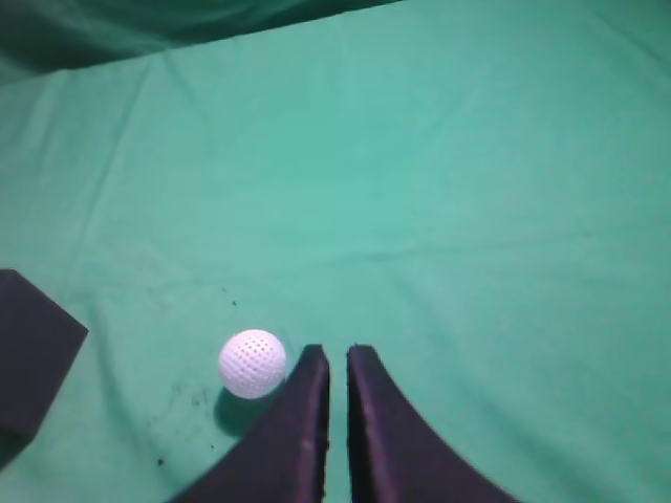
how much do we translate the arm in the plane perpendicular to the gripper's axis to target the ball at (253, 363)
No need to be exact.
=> Approximately 0.04 meters to the left and 0.11 meters down.
